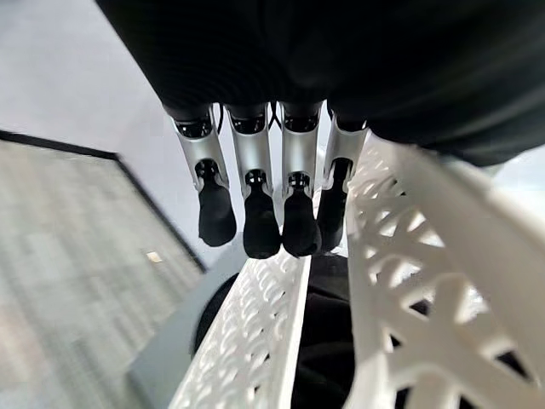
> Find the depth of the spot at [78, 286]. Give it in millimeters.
Approximately 791 mm
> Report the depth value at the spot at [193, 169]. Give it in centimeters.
Approximately 11.5 cm
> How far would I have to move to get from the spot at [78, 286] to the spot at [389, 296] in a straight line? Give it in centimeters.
Approximately 95.6 cm
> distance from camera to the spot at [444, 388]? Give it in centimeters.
Approximately 6.2 cm
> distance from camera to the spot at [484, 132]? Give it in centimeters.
Approximately 6.0 cm
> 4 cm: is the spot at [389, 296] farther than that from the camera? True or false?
True
